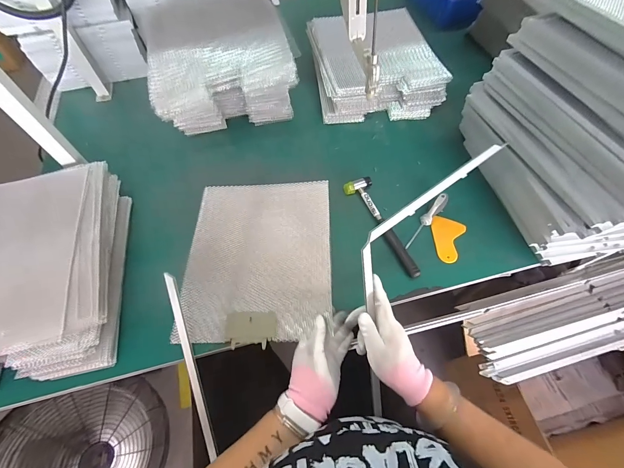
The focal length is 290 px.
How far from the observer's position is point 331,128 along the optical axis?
752 millimetres

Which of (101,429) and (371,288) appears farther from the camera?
(101,429)

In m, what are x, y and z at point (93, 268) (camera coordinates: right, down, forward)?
(-0.348, 0.055, 0.460)

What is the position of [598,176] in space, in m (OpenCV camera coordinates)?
(0.404, -0.080, 0.406)

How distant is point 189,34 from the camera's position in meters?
0.602

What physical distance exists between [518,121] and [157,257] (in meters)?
0.734

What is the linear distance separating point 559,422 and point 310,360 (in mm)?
911

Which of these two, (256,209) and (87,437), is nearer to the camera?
(256,209)

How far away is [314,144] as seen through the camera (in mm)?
742

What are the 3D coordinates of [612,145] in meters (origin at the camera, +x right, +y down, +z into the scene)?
(0.398, -0.117, 0.383)

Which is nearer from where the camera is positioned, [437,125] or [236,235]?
[236,235]

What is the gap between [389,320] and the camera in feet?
1.375

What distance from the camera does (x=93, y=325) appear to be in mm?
433

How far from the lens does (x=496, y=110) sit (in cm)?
53.1

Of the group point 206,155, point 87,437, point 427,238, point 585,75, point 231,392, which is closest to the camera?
point 585,75

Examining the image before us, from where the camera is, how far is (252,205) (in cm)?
62.6

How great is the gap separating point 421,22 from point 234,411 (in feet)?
4.636

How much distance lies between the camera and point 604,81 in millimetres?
378

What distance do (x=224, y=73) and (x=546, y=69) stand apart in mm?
535

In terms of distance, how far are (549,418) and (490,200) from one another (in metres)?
0.733

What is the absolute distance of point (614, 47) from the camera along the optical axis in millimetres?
360

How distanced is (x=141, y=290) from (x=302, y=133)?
52.0 cm

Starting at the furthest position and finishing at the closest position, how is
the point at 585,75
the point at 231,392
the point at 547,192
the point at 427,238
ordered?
the point at 427,238
the point at 231,392
the point at 547,192
the point at 585,75
